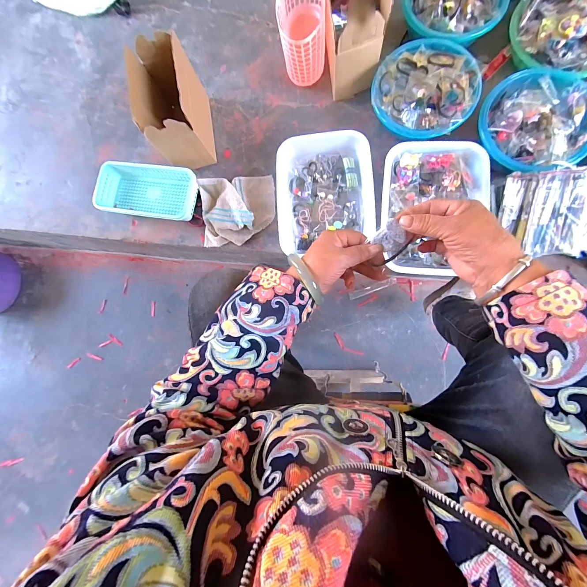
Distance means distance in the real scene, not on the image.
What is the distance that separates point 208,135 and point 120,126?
0.936 ft

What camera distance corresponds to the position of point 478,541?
5.25 inches

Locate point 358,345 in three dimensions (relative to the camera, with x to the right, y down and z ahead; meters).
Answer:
(0.196, 0.157, 0.819)

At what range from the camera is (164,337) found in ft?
2.971

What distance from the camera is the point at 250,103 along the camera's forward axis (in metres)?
0.739

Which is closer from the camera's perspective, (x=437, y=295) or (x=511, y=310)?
(x=511, y=310)

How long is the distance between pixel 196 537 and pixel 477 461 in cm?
23.0

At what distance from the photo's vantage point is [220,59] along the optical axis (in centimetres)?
75.9

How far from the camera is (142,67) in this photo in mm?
613

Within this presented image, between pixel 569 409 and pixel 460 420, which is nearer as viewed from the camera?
pixel 569 409

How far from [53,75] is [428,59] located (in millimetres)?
1041

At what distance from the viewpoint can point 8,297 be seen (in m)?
0.949

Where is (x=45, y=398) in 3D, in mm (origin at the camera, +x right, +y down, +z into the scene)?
(-851, 359, 933)

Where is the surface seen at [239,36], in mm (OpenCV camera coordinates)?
(-149, -714, 756)

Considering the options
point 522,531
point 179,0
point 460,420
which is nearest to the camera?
point 522,531

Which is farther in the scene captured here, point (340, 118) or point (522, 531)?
point (340, 118)

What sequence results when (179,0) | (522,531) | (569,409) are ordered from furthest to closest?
1. (179,0)
2. (569,409)
3. (522,531)

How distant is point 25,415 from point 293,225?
3.664 feet

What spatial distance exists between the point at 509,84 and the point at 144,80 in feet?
2.614

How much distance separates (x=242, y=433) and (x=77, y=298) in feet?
3.248

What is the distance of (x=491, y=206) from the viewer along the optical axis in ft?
1.962

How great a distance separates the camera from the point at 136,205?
0.734 m

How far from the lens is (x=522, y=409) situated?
0.301m
